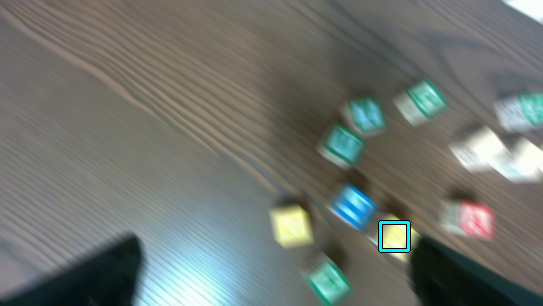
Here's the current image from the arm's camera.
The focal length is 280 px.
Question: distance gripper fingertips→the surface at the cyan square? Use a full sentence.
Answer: The surface at the cyan square lies roughly 210 mm from the fingertips.

